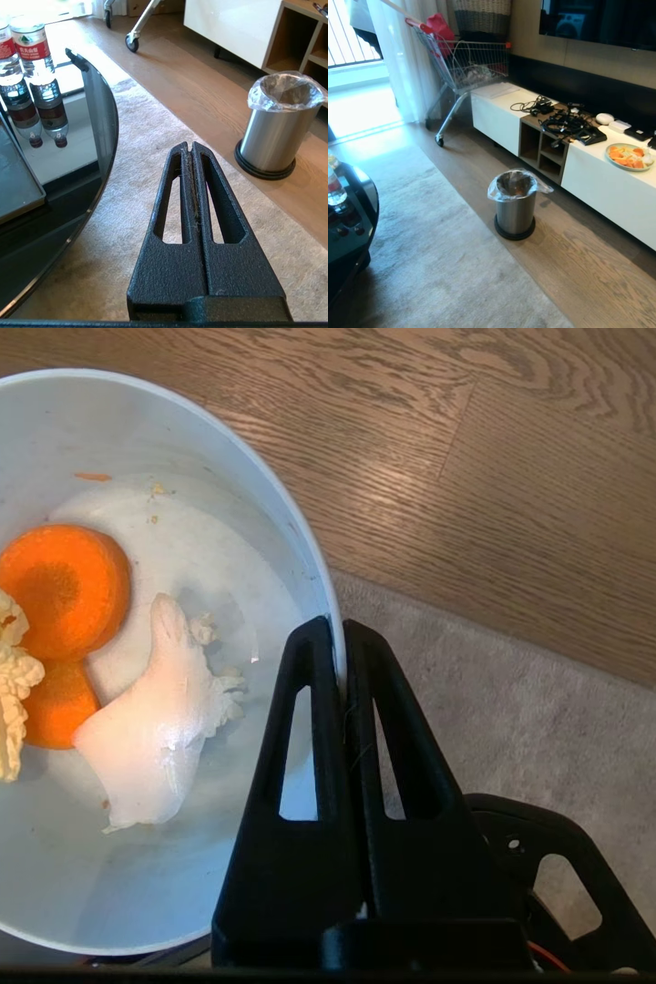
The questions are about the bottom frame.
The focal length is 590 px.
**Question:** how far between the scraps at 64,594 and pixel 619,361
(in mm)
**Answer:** 776 millimetres

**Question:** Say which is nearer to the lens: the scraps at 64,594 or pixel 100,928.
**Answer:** pixel 100,928

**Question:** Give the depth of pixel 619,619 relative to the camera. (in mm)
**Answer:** 745 millimetres

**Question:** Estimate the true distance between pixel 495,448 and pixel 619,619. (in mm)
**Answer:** 262 millimetres

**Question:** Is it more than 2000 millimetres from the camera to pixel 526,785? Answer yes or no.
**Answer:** no

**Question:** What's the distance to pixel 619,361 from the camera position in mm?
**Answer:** 714 millimetres

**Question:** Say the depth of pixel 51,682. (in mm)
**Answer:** 156 millimetres

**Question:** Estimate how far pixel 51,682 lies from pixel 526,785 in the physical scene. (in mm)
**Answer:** 712 millimetres

